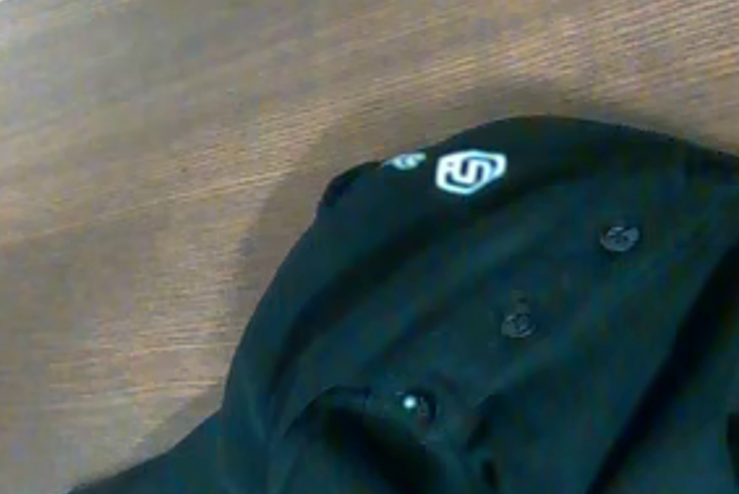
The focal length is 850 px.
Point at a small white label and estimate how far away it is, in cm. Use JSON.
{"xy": [471, 168], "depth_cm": 28.1}
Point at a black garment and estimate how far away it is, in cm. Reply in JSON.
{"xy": [523, 388], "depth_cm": 25.9}
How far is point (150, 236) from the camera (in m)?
0.417
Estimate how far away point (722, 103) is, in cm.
29.2
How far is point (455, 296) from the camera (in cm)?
26.5
